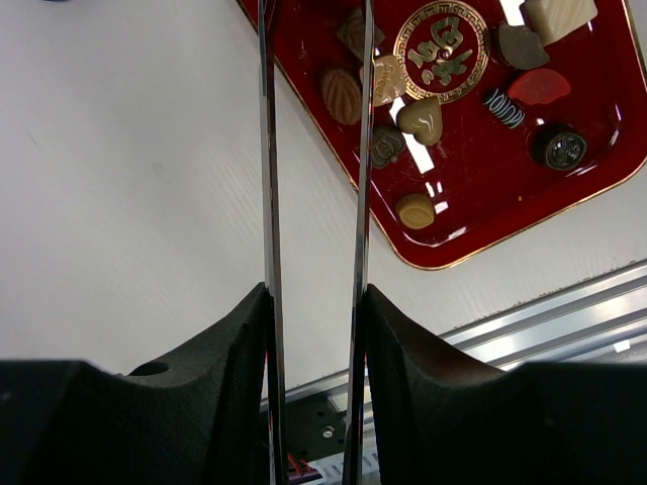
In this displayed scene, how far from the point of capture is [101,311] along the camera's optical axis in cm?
32.9

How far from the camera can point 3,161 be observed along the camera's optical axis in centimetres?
27.4

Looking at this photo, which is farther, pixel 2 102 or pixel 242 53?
pixel 2 102

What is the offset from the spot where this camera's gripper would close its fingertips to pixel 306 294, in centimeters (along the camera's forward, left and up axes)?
(16.1, 1.0, -2.1)

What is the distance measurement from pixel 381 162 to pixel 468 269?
11.0cm

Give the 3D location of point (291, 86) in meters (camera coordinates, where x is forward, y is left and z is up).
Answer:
(0.224, 0.019, 0.090)

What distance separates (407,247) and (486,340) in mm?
115

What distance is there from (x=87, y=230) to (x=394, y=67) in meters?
0.246

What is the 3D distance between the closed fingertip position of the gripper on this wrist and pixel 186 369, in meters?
0.081

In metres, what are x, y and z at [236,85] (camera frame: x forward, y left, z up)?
(0.244, 0.055, 0.098)

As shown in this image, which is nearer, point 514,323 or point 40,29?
point 40,29

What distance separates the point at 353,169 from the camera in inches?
9.69

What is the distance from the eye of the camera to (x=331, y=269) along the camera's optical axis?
0.299 metres

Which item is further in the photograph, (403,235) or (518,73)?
(403,235)

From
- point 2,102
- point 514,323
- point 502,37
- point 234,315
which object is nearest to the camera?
point 234,315

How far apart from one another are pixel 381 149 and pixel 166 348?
9.82 inches

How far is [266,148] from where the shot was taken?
0.848ft

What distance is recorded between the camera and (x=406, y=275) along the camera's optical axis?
11.72 inches

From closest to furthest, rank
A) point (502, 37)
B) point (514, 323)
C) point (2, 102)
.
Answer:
point (502, 37) → point (2, 102) → point (514, 323)

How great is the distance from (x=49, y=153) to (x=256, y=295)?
0.233 meters

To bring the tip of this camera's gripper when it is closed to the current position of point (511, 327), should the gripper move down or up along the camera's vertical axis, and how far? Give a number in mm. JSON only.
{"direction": "down", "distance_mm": 48}

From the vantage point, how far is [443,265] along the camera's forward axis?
0.269 meters

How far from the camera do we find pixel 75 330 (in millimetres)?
341

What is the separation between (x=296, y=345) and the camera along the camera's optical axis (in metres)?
0.333

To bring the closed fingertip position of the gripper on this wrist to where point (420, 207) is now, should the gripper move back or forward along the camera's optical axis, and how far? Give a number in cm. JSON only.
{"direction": "forward", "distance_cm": 10.6}

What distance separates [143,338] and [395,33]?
0.999 ft

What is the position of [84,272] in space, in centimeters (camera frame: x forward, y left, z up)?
(31.2, 19.1, -2.2)
